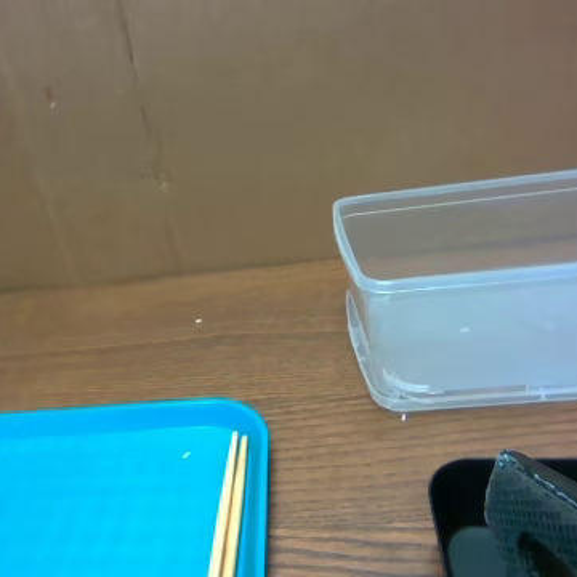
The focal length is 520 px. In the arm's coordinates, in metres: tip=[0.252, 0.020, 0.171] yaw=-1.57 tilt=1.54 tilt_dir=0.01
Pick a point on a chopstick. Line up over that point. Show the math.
Chopstick: at (233, 488)
Going straight down, the gripper lands: below the picture
Error right in the picture ≈ -0.032 m
Error up in the picture ≈ 0.164 m
Picture right, in the arm's axes = (cos(yaw), sin(yaw)) = (cos(-1.57), sin(-1.57)) = (0.001, -1.000)
Picture up, in the arm's axes = (-sin(yaw), cos(yaw)) = (1.000, 0.001)
Move = error right × picture right + error up × picture up = -0.032 × (0.001, -1.000) + 0.164 × (1.000, 0.001) = (0.164, 0.032) m
New position = tip + move = (0.252, 0.020) + (0.164, 0.032) = (0.416, 0.052) m
Distance to move = √(0.164² + 0.032²) = 0.167 m
Already lined up (within 0.02 m)? 0.167 ≥ 0.02, so no
